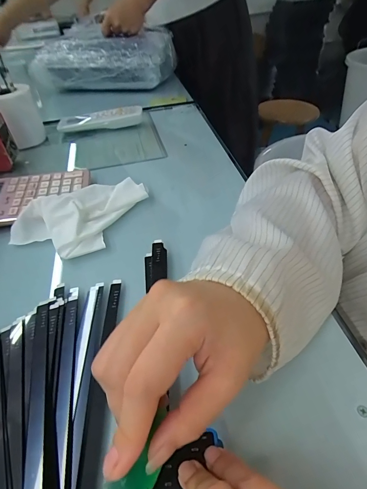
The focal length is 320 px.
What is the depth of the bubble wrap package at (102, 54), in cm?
83.0
